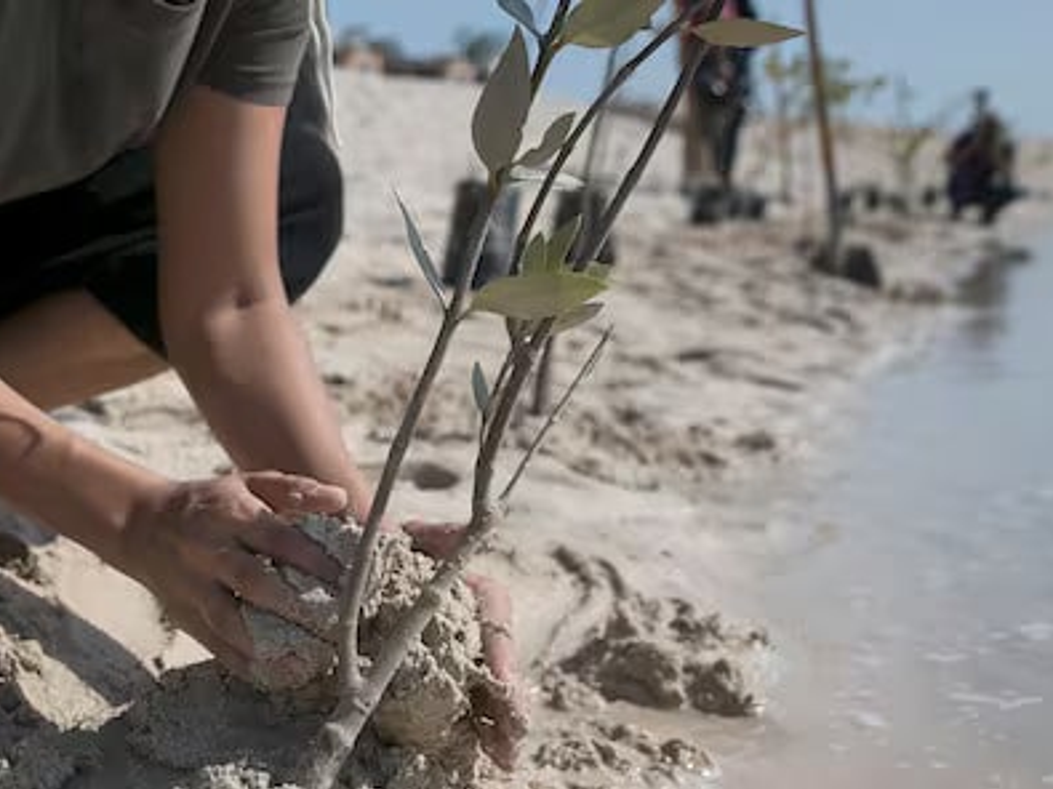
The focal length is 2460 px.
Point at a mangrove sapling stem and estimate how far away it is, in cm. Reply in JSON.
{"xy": [422, 401], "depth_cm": 151.8}
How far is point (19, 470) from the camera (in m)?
1.716
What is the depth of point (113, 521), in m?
1.696
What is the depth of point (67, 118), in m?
1.950
